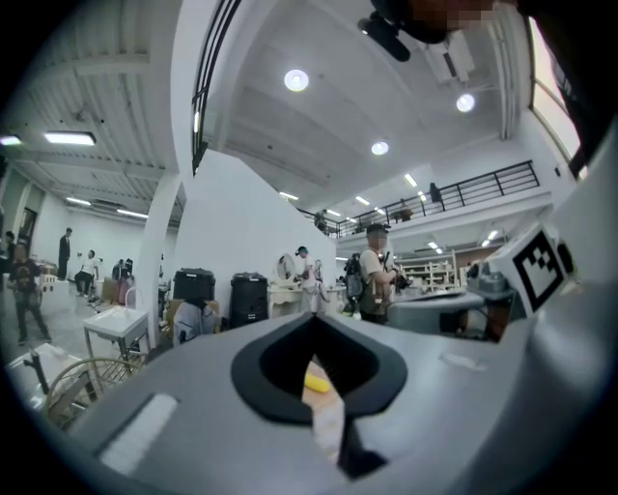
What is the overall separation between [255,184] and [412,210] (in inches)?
211.91

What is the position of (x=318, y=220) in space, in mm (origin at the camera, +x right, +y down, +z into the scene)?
(392, -820, 6021)

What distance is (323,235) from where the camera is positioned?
162.88 inches

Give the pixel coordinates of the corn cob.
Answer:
[316,384]

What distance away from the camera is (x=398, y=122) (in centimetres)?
349.1

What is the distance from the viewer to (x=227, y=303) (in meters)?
2.335

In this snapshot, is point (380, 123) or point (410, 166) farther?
point (410, 166)

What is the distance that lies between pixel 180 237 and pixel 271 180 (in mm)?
5833

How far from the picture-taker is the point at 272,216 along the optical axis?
326.2cm

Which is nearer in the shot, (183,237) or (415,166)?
(183,237)

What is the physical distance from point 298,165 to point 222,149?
10.816 ft

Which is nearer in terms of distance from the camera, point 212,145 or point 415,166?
point 212,145

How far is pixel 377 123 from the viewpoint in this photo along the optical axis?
12.315 feet

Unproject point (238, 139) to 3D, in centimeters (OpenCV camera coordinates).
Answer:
(-273.2, -394.7, 469.4)

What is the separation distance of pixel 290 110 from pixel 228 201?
368.7 cm

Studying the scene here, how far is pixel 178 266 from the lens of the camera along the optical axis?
6.434 feet

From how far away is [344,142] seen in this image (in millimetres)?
4768

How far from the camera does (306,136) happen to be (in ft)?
15.356
